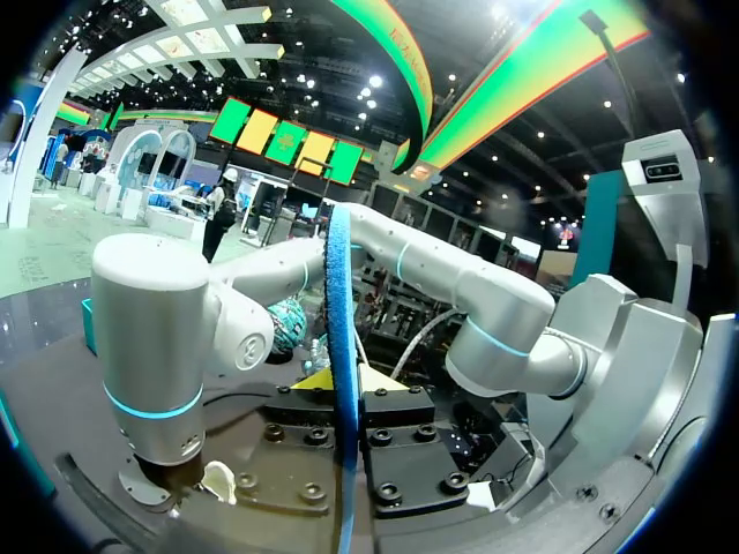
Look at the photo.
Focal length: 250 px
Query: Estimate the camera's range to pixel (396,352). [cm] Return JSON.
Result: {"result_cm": 281.2}
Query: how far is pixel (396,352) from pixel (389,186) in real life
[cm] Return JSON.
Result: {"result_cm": 187.6}
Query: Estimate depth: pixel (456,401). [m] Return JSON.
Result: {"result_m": 2.347}
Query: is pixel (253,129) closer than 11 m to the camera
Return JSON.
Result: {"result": true}
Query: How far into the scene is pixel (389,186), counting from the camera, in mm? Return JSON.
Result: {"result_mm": 2220}
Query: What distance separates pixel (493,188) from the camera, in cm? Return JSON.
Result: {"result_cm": 599.1}
